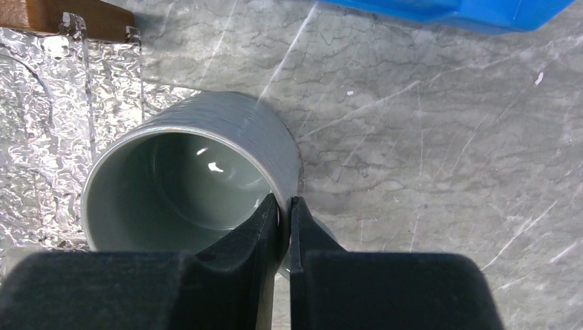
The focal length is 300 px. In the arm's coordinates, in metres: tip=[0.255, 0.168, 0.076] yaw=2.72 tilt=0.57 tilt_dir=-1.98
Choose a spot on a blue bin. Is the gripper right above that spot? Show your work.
Blue bin: pixel (485, 16)
Where the gripper would land: (289, 161)
Offset right in the image ~ 0.093 m
Offset up in the image ~ 0.087 m
Image right, in the arm's axes = (cos(yaw), sin(yaw)) = (cos(2.72), sin(2.72)) = (-0.912, 0.409)
Image up, in the arm's axes = (-sin(yaw), cos(yaw)) = (-0.409, -0.912)
Move = offset right * image right + offset up * image up = 0.093 * (-0.912, 0.409) + 0.087 * (-0.409, -0.912) = (-0.120, -0.041) m
Target = tip + move = (0.255, 0.168) + (-0.120, -0.041) = (0.135, 0.127) m
Length of the move = sqrt((-0.120)**2 + (-0.041)**2) = 0.127 m
Lined up (within 0.02 m)? 0.127 >= 0.02, so no
